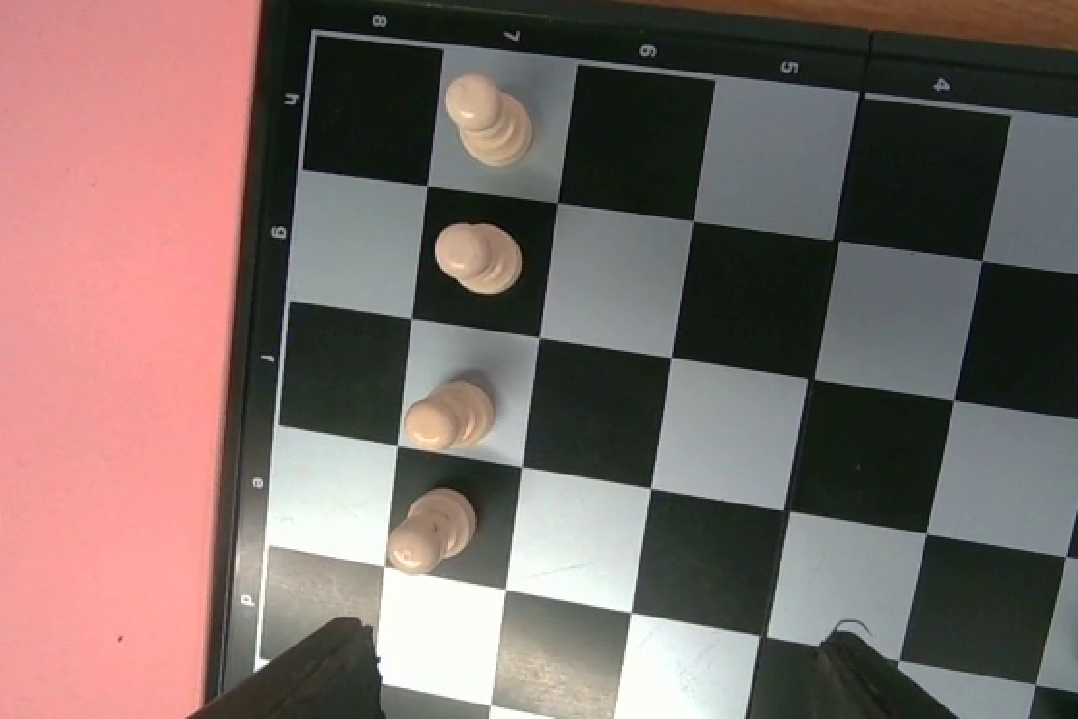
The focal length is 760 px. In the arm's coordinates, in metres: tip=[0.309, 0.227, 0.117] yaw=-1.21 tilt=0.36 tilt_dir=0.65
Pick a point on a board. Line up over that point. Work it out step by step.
Board: at (827, 339)
Where the gripper would land: (639, 505)
Gap right in the image: about 0.043 m
Gap up in the image: about 0.039 m
Image right, in the arm's axes = (cos(yaw), sin(yaw)) = (cos(-1.21), sin(-1.21)) = (0.353, -0.936)
Image up, in the arm's axes = (-sin(yaw), cos(yaw)) = (0.936, 0.353)
Move = gap right * image right + gap up * image up = 0.043 * (0.353, -0.936) + 0.039 * (0.936, 0.353) = (0.052, -0.026) m
Goal = tip + move = (0.309, 0.227) + (0.052, -0.026) = (0.361, 0.201) m
Length of the move = sqrt(0.052^2 + (-0.026)^2) = 0.058 m
Lined up before the move (within 0.02 m)? 0.058 >= 0.02, so no
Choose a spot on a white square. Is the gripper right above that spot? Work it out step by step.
White square: at (729, 435)
Where the gripper would land: (639, 505)
Gap right in the image: about 0.020 m
Gap up in the image: about 0.017 m
Image right, in the arm's axes = (cos(yaw), sin(yaw)) = (cos(-1.21), sin(-1.21)) = (0.353, -0.936)
Image up, in the arm's axes = (-sin(yaw), cos(yaw)) = (0.936, 0.353)
Move = gap right * image right + gap up * image up = 0.020 * (0.353, -0.936) + 0.017 * (0.936, 0.353) = (0.023, -0.013) m
Goal = tip + move = (0.309, 0.227) + (0.023, -0.013) = (0.332, 0.214) m
Length of the move = sqrt(0.023^2 + (-0.013)^2) = 0.026 m
Lined up (within 0.02 m)? 0.026 >= 0.02, so no
